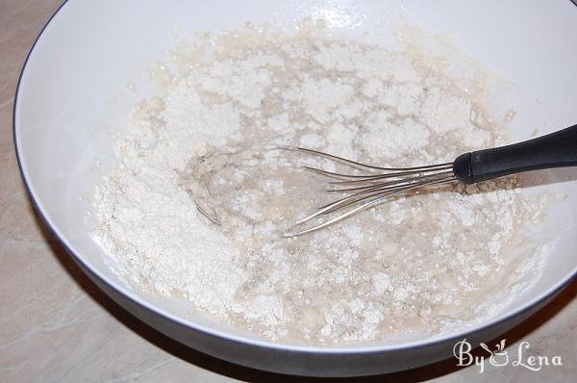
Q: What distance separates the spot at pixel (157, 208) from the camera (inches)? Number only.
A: 21.4
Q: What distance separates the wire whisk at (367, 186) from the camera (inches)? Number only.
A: 22.0
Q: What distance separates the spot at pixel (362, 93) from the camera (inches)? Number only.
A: 24.0
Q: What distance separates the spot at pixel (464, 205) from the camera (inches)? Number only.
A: 21.9
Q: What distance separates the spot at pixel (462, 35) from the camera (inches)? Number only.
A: 24.7
